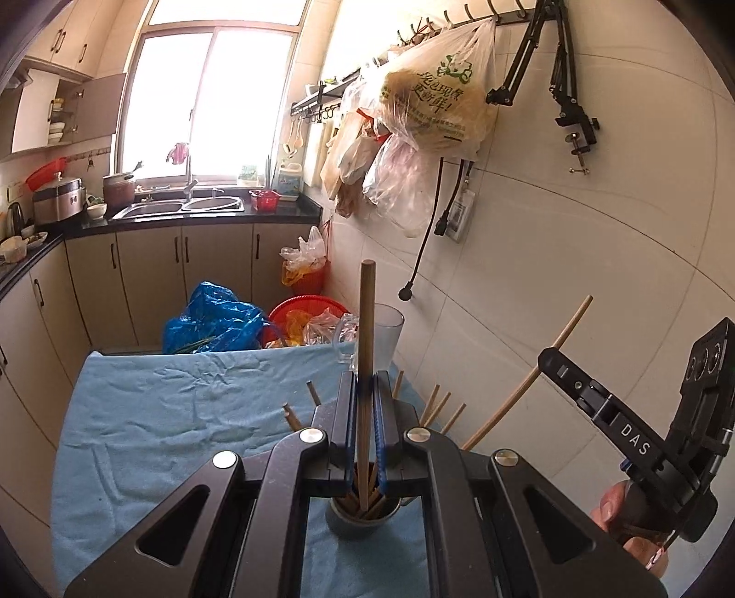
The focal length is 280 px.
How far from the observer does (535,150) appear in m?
0.383

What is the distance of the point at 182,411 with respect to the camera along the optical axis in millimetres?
380

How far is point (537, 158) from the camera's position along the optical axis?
15.17 inches

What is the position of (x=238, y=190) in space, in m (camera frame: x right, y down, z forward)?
(-0.787, -0.723, 1.524)

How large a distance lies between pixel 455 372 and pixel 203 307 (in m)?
0.769

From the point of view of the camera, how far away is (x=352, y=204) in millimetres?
993

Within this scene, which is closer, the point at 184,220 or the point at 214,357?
the point at 214,357

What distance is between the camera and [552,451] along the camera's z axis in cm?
38.5

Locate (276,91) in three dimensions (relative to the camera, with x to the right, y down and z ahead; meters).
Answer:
(-0.573, -1.400, 1.378)

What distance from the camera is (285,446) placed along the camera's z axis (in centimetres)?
7.5

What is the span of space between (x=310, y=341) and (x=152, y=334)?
3.414 ft

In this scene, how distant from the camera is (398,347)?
829 millimetres

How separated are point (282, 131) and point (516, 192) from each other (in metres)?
1.559

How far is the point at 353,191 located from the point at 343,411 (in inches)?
38.01

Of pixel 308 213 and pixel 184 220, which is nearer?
pixel 184 220

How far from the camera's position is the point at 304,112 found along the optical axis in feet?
4.508

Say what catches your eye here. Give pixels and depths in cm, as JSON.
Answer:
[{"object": "grey holder", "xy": [362, 517], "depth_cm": 24.0}, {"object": "blue-clothed table", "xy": [161, 414], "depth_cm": 35.8}]

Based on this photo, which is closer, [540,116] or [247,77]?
[540,116]
